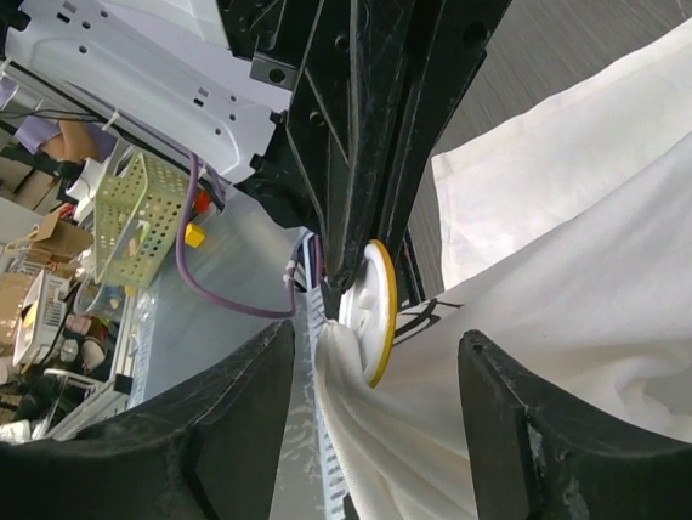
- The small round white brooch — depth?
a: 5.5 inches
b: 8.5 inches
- a: 5.5 inches
